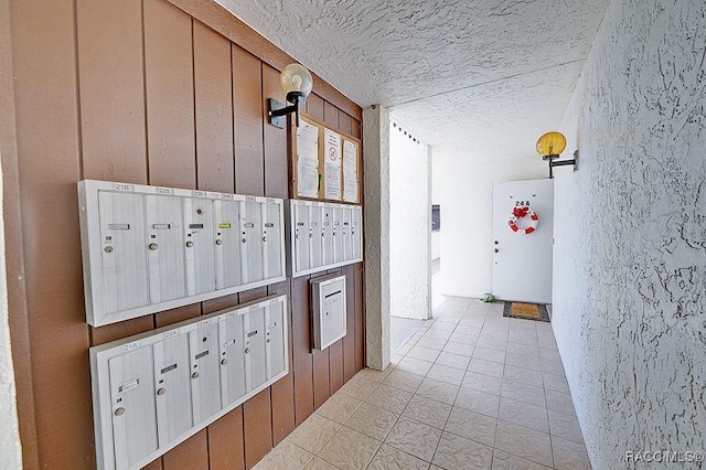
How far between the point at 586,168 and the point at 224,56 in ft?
6.48

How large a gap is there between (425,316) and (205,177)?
10.3 feet

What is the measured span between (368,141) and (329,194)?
674 mm

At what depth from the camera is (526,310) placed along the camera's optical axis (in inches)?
149

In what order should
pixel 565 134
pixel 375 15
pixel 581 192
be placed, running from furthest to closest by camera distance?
pixel 565 134 → pixel 581 192 → pixel 375 15

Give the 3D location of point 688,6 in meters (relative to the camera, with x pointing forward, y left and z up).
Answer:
(0.64, -0.77, 0.52)

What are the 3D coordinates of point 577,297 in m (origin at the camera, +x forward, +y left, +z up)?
(1.77, -1.42, -0.39)

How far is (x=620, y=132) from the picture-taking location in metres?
1.04

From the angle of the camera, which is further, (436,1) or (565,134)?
(565,134)

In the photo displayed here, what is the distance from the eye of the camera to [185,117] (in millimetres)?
1109

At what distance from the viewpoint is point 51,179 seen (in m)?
0.79

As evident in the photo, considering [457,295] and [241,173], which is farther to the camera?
[457,295]

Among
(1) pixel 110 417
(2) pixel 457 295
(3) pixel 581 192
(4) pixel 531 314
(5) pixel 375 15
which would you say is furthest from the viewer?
(2) pixel 457 295

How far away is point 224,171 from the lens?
1.25 meters

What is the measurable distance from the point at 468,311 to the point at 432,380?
6.47 ft

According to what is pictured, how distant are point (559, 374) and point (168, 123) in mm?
3001

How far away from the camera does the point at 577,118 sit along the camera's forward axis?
1879mm

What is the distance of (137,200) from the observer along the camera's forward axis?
2.96 ft

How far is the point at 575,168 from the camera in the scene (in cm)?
191

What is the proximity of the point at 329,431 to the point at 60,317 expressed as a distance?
141 cm

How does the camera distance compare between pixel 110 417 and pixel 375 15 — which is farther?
pixel 375 15

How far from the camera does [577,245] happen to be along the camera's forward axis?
1.78m

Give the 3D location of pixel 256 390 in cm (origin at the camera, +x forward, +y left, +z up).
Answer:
(131, 45, -73)
